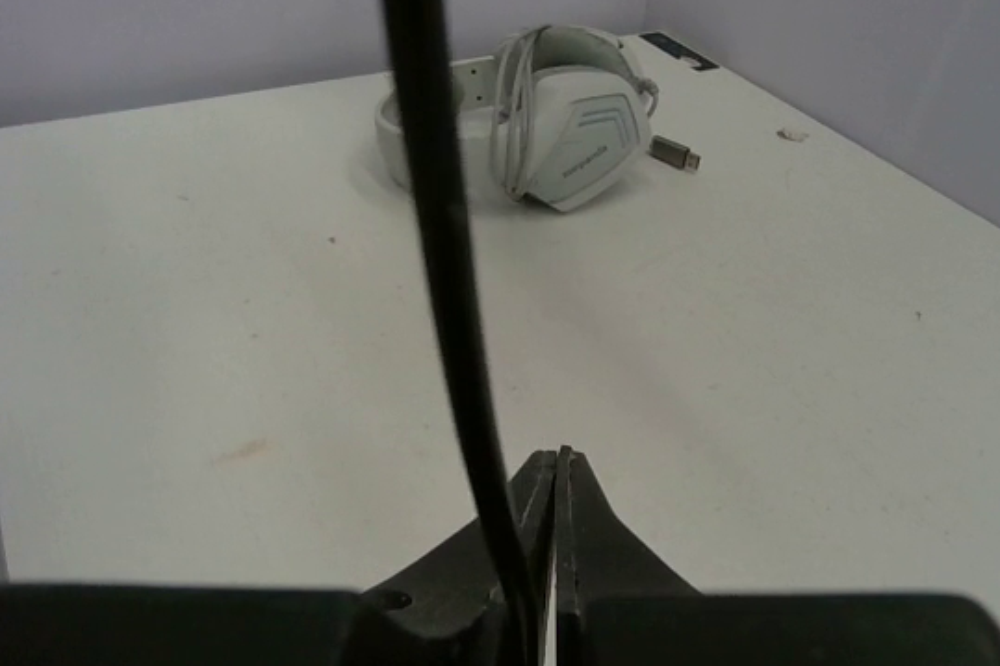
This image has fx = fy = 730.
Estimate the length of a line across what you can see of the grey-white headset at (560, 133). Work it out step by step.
Actual span ≈ 14.3 cm
Opposite edges: (548, 27), (569, 210)
Span in the image = √((569 − 548)² + (210 − 27)²) = 184 px
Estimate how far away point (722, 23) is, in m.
0.78
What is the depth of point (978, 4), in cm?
56.4
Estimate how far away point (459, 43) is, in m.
0.75
